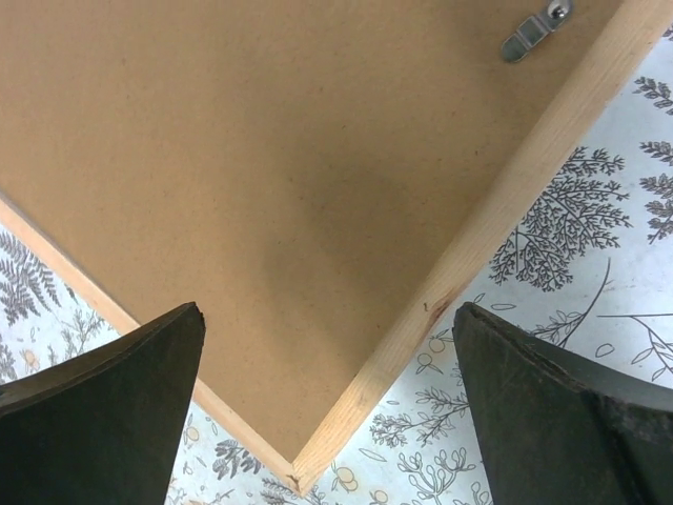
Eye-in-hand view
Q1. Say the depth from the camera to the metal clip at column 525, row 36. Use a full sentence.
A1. The metal clip at column 525, row 36 sits about 6.0 inches away.

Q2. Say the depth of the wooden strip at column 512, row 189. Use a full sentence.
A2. The wooden strip at column 512, row 189 sits about 6.4 inches away.

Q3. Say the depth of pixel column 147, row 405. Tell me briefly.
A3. Pixel column 147, row 405 sits about 4.1 inches away.

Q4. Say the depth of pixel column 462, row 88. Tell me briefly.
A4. Pixel column 462, row 88 sits about 6.4 inches away.

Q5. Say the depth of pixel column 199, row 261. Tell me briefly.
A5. Pixel column 199, row 261 sits about 8.6 inches away.

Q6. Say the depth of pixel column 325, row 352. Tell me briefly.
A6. Pixel column 325, row 352 sits about 7.9 inches away.

